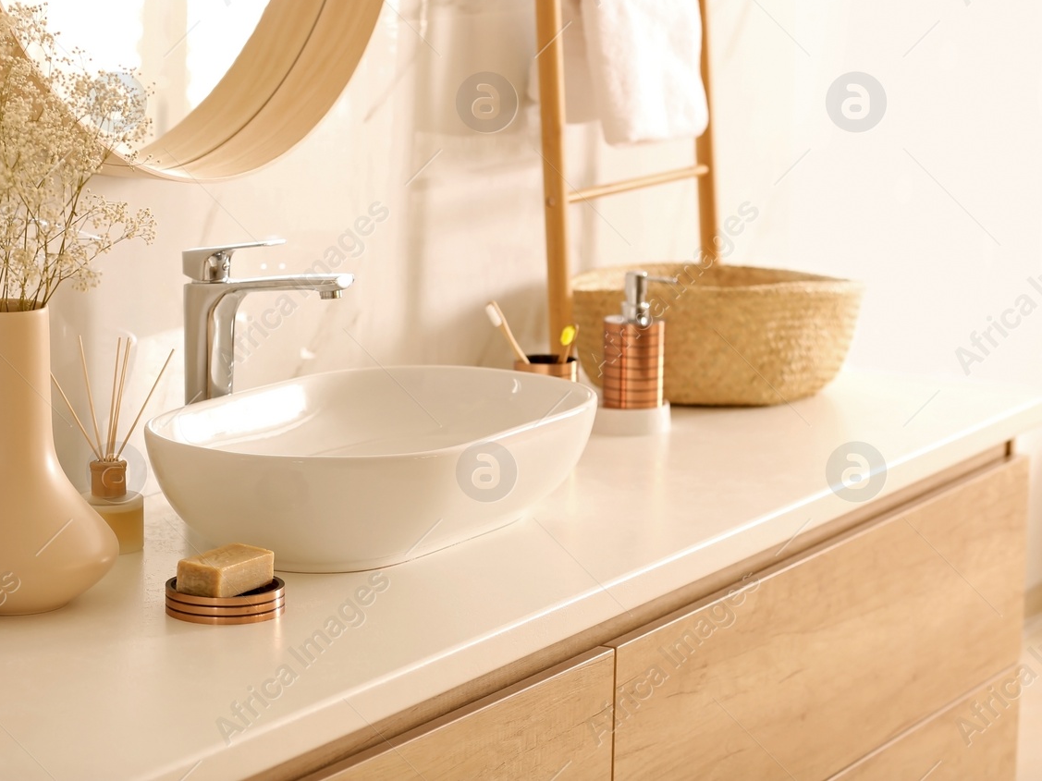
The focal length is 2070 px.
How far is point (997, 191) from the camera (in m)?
3.275
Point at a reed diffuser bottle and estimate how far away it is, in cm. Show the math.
Location: (114, 450)
Opposite edges: (119, 337), (119, 554)
Span in the image = 554 - 337 = 217 px
Actual span ≈ 19.7 cm
Distance = focal length × actual span / span in the image = 2070 × 19.7 / 217 = 187.9 cm
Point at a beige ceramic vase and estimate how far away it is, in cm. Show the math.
Location: (6, 487)
Opposite edges: (6, 312), (10, 611)
Span in the image = √((10 - 6)² + (611 - 312)²) = 299 px
Actual span ≈ 24.9 cm
Distance = focal length × actual span / span in the image = 2070 × 24.9 / 299 = 172.4 cm
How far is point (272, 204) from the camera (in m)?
2.169
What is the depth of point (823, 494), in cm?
204.0
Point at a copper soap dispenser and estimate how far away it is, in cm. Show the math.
Location: (634, 364)
Opposite edges: (631, 433), (639, 271)
Span in the image = √((639 - 631)² + (433 - 271)²) = 162 px
Actual span ≈ 18.1 cm
Distance = focal length × actual span / span in the image = 2070 × 18.1 / 162 = 231.3 cm
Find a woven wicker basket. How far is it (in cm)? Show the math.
Location: (733, 329)
Opposite edges: (576, 317), (851, 337)
Span in the image = √((851 - 576)² + (337 - 317)²) = 276 px
Actual span ≈ 31.7 cm
Distance = focal length × actual span / span in the image = 2070 × 31.7 / 276 = 237.8 cm
